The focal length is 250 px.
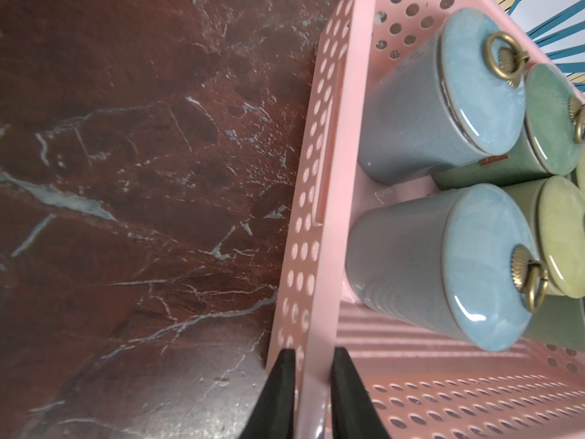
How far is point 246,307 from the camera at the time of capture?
0.155m

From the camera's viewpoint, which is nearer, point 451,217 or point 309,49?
point 451,217

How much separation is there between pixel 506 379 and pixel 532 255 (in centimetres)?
14.4

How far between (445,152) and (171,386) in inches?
7.56

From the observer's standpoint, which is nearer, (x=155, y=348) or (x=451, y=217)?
(x=451, y=217)

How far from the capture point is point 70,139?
132 mm

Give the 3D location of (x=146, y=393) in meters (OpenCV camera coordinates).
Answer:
(-0.074, 0.084, 0.133)

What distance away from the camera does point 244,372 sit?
0.151 meters

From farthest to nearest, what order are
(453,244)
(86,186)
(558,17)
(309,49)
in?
(558,17) → (309,49) → (86,186) → (453,244)

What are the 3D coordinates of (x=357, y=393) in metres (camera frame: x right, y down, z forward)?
(0.018, 0.045, 0.067)

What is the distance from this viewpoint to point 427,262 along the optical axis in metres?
0.115

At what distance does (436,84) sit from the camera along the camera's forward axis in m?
0.119

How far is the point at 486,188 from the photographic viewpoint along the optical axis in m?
0.123

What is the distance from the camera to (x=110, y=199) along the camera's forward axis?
0.446ft

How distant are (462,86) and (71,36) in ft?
0.661

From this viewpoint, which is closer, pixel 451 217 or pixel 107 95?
pixel 451 217

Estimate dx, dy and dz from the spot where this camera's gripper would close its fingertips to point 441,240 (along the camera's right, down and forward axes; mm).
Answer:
(63, -41, 16)

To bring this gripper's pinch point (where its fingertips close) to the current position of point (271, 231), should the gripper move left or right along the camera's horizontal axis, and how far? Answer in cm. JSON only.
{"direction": "left", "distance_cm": 2.2}

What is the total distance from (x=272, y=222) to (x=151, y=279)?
0.074 m

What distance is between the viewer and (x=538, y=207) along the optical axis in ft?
0.480

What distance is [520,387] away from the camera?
0.186 metres

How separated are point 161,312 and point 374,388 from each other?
0.135 meters

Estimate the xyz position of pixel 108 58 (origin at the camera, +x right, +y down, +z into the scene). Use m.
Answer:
(-0.099, -0.082, 0.142)

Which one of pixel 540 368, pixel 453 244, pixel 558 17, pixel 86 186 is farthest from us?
pixel 558 17

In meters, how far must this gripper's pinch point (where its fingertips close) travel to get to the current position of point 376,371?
0.103

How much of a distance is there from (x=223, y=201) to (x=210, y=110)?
0.054 m

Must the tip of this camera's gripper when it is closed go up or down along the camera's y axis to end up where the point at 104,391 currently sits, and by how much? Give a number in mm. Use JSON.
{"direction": "down", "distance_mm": 28}
